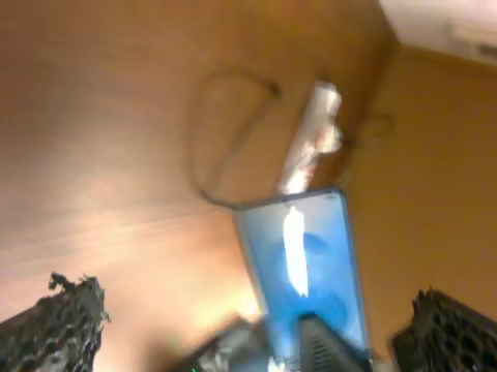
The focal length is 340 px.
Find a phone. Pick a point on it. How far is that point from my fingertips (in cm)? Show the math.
Where the fingertips would meet: at (262, 305), depth ≈ 9.5 cm
Phone: at (293, 227), depth ≈ 23.5 cm
Forward = object depth − fingertip depth = 23.5 − 9.5 = 14.0 cm
Right of the fingertips ≈ 2.0 cm
Down from the fingertips ≈ -0.5 cm
Total distance = √(forward² + right² + down²) = √(14.0² + 2.0² + (-0.5)²) = 14.2 cm
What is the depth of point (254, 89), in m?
0.436
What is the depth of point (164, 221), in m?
0.400
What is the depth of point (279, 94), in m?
0.490
